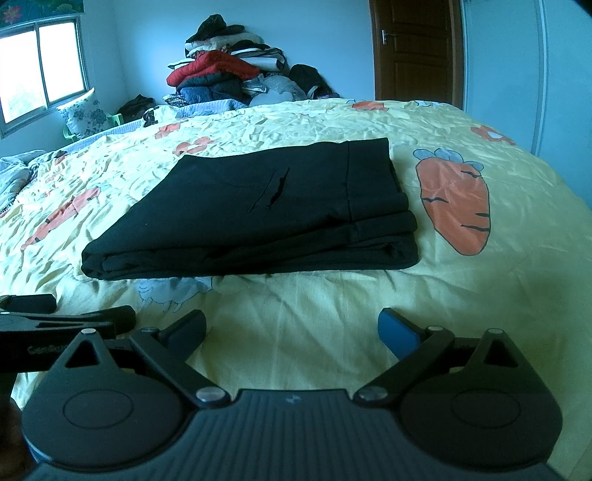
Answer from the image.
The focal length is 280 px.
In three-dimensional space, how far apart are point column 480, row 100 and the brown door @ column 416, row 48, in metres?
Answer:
~1.348 m
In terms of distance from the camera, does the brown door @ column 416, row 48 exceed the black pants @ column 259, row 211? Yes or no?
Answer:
yes
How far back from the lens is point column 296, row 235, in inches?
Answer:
~7.1 in
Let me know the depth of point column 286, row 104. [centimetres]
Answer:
~71.6 cm
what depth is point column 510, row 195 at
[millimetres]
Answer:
~230 mm
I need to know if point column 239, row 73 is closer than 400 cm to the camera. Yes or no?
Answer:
yes
